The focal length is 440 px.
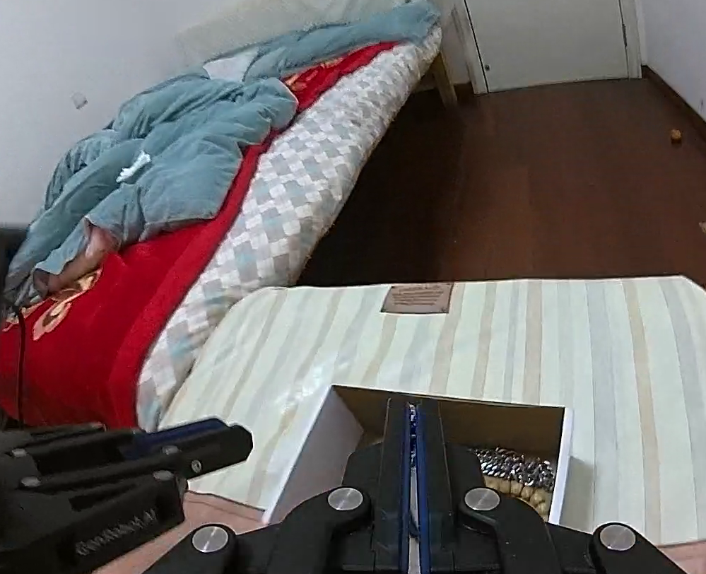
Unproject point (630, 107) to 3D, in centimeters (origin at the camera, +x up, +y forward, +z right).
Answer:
(83.9, 156.0, 122.3)

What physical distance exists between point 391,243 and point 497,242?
1.118ft

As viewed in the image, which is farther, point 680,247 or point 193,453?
point 680,247

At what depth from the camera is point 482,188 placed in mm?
1441

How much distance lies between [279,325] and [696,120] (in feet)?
5.667

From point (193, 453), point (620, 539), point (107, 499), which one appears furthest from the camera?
point (193, 453)

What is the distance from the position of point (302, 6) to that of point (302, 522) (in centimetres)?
240.4

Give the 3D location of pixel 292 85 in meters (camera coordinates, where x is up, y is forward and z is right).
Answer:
(0.754, 1.507, -0.246)

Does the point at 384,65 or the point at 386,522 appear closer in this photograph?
the point at 386,522

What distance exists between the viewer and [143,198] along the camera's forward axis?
78.9 cm

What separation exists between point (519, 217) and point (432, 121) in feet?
3.325

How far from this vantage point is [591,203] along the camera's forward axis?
117.6 cm

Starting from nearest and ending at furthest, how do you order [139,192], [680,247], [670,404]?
[670,404]
[139,192]
[680,247]

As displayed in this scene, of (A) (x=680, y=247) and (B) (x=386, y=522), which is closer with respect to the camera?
(B) (x=386, y=522)

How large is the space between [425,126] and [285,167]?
140.7 centimetres

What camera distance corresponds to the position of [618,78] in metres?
1.818

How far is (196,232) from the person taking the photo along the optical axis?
2.304 ft

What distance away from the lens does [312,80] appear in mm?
1381

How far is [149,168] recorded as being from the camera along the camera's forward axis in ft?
2.765

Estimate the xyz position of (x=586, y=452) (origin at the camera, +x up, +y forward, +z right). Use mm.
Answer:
(-124, 276, 172)

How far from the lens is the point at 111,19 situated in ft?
6.311

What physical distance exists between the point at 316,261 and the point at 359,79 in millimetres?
605

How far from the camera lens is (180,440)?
0.570 ft
